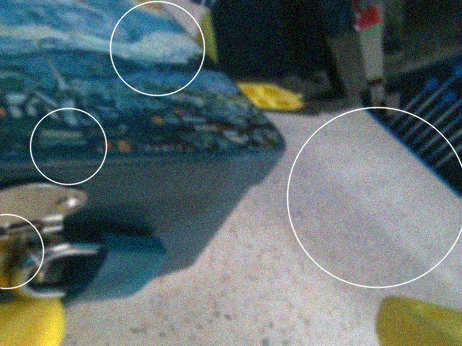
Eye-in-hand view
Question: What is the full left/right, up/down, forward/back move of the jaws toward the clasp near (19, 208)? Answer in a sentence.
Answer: You'd move 1.6 inches left, 1.7 inches up and 0.5 inches back.

